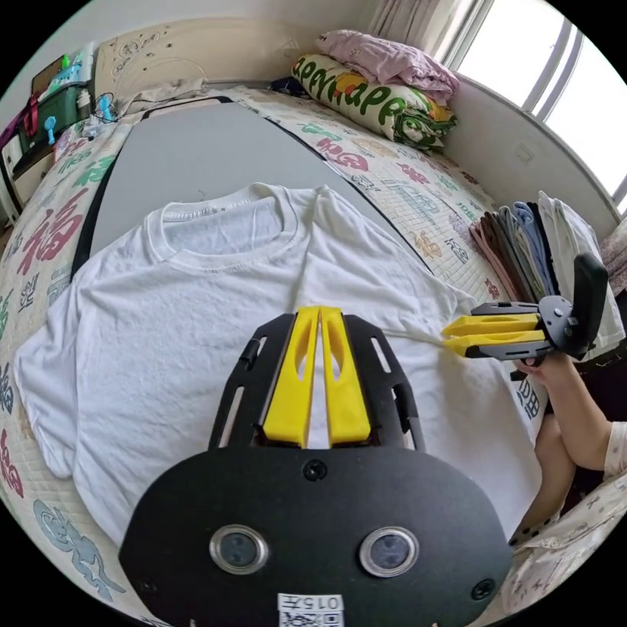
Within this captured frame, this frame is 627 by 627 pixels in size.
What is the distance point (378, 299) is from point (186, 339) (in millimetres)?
307

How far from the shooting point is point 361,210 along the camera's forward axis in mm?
468

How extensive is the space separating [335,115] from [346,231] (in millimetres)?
1436

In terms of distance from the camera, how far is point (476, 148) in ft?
3.467

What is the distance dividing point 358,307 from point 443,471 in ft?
0.992

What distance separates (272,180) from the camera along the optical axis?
45.8cm

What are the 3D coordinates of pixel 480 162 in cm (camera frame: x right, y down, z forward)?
(133.1, -118.7, 109.9)

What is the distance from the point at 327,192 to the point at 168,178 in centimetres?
41.0

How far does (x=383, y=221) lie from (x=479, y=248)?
0.465m

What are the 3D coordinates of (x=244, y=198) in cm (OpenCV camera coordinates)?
(-14.2, -23.3, 38.4)

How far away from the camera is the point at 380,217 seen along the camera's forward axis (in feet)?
1.573

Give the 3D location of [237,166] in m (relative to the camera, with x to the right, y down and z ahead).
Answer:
(-0.206, -0.391, 0.467)

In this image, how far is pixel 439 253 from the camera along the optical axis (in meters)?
0.513

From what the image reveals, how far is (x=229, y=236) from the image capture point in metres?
0.345

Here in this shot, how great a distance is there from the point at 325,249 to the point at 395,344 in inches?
8.13

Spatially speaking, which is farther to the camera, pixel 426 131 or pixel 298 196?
pixel 426 131

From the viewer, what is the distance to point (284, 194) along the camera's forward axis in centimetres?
40.6

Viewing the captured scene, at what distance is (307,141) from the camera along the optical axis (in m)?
0.672

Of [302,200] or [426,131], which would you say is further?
[426,131]

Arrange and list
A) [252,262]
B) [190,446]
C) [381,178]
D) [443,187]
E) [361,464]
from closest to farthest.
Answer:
[361,464], [190,446], [252,262], [381,178], [443,187]

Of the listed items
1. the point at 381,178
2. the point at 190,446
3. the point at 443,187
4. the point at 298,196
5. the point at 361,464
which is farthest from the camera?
the point at 443,187

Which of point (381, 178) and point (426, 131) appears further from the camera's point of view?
point (426, 131)

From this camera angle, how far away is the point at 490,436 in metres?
0.287
